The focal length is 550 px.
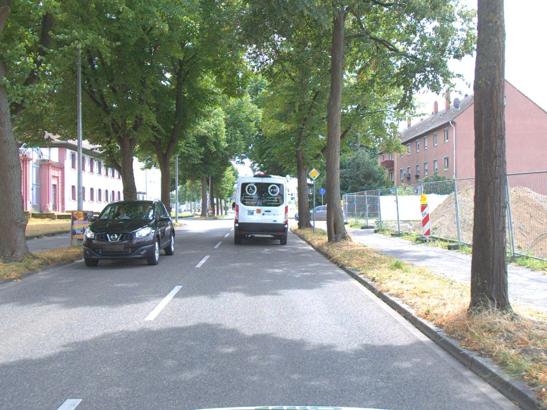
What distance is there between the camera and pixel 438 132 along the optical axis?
58.3m

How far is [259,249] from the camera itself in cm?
1891

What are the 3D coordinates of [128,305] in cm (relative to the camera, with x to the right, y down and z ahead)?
(-217, 143, 826)

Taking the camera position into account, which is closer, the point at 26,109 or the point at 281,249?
the point at 26,109

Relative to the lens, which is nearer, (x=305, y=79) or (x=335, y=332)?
(x=335, y=332)

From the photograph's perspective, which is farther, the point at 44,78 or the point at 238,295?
the point at 44,78

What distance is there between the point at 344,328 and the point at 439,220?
89.2 ft

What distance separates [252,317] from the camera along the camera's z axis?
7355mm

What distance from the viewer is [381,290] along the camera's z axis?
30.8 feet

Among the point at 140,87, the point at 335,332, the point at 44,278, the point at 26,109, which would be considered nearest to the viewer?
the point at 335,332

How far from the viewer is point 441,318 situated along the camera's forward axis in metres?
6.71

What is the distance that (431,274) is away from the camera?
10.7m

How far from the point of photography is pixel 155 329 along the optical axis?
22.0ft

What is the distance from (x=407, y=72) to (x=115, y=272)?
11.3 metres

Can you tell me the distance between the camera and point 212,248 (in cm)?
1888

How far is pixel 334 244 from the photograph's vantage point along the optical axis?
727 inches

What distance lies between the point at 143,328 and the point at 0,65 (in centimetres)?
809

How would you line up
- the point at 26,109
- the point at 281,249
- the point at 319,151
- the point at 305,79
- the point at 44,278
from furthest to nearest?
the point at 319,151 → the point at 305,79 → the point at 281,249 → the point at 26,109 → the point at 44,278

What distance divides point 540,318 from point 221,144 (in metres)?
49.9

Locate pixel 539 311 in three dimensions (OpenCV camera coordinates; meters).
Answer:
(3.33, 1.27, 6.93)

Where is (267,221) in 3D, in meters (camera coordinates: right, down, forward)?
(-0.21, 0.54, 19.49)

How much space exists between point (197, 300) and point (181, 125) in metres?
27.6

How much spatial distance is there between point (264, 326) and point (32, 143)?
78.4 ft
